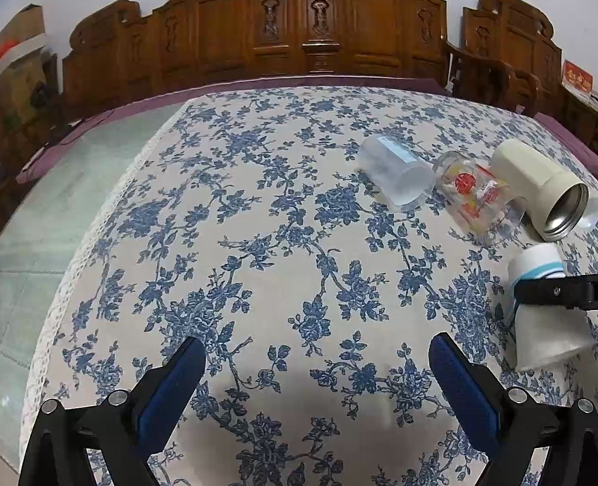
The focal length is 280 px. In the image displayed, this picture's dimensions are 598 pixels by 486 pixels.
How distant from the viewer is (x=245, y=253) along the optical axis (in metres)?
0.256

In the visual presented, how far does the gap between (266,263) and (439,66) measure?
1.356 m

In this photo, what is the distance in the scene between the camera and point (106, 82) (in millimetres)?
1098

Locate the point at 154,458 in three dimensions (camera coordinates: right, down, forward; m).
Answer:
(-0.106, 0.148, 0.134)

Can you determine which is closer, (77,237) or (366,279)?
(366,279)

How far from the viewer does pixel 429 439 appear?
0.452 feet

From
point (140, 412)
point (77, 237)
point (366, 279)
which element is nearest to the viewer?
point (140, 412)

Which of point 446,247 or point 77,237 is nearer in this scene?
point 446,247

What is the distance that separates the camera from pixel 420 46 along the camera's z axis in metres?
0.990

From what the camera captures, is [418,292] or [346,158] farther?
[346,158]

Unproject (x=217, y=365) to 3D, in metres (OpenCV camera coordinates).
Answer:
(-0.061, 0.089, 0.186)

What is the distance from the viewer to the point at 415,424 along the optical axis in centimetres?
14.7

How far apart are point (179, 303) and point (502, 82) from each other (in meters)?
1.016

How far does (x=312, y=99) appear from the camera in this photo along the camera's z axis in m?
0.536

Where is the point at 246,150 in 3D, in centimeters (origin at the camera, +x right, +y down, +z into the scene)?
(-7.7, -13.6, 39.3)

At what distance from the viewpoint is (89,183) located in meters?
0.396

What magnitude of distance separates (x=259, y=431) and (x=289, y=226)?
18.8 centimetres

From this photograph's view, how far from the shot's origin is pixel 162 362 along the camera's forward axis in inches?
7.34

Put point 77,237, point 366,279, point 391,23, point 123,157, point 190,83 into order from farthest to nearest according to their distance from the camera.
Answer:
1. point 190,83
2. point 391,23
3. point 123,157
4. point 77,237
5. point 366,279

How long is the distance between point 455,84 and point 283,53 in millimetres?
765

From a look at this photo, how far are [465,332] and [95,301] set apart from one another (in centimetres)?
34.3

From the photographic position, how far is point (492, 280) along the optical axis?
0.220 metres

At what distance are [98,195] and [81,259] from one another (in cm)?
14.5
